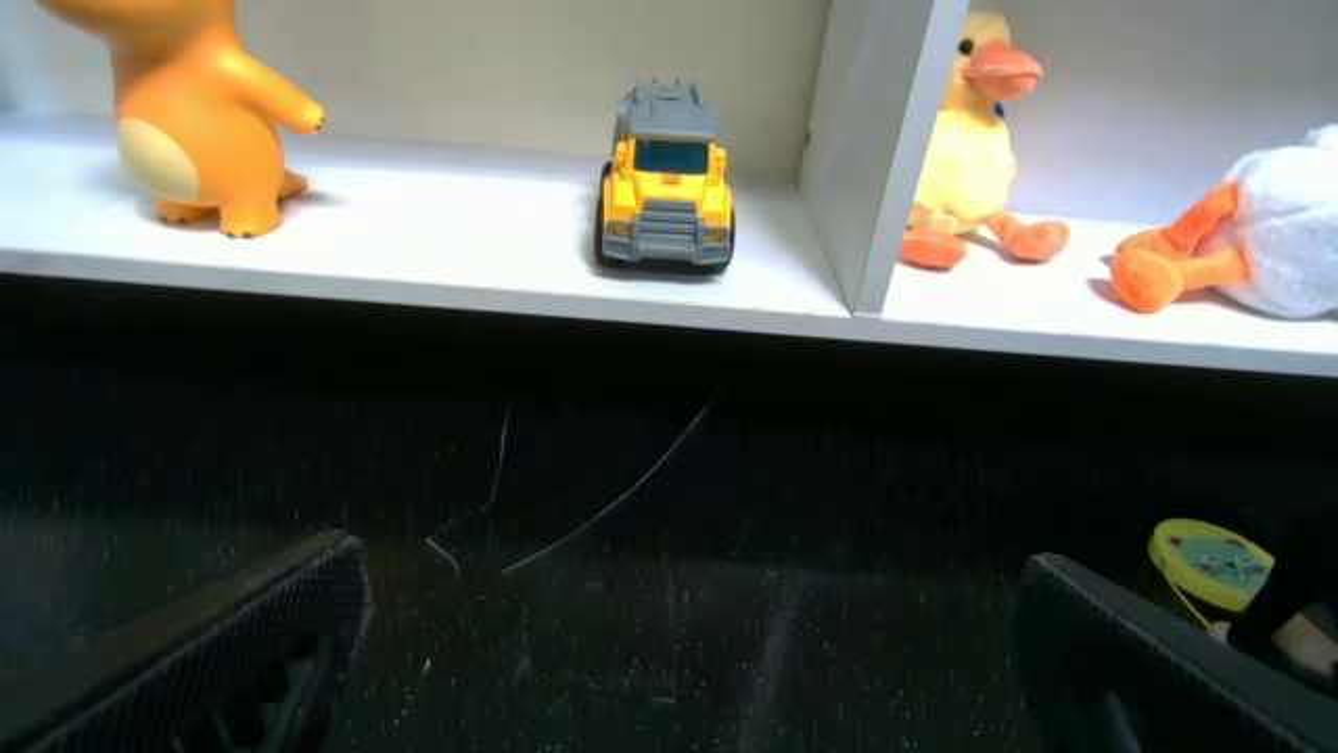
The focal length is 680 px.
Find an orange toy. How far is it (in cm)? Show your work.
Pixel: (201, 97)
Opposite edges: (117, 135), (257, 60)
Span in pixels = √((257 - 117)² + (135 - 60)²) = 159 px
Physical span ≈ 6.5 cm
Distance = focal length × physical span / span in pixels = 680 × 6.5 / 159 = 27.8 cm
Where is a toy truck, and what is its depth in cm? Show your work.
Pixel: (665, 197)
Opposite edges: (663, 266), (674, 84)
Span in pixels = √((674 - 663)² + (266 - 84)²) = 182 px
Physical span ≈ 8.1 cm
Distance = focal length × physical span / span in pixels = 680 × 8.1 / 182 = 30.3 cm
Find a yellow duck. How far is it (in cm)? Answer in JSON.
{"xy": [969, 174], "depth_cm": 34.2}
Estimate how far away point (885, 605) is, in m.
0.280
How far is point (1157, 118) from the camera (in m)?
0.388
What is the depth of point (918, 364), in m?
0.441
